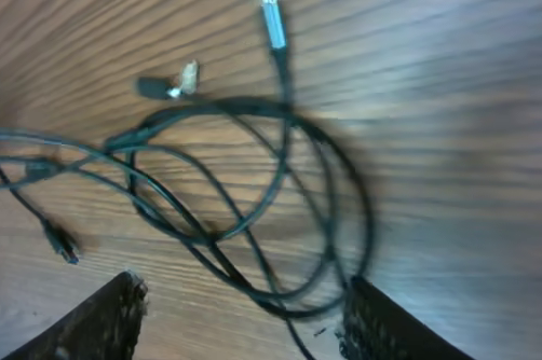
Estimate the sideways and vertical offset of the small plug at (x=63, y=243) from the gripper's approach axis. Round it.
left 15 cm / down 11 cm
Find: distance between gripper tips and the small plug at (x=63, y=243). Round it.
25 cm
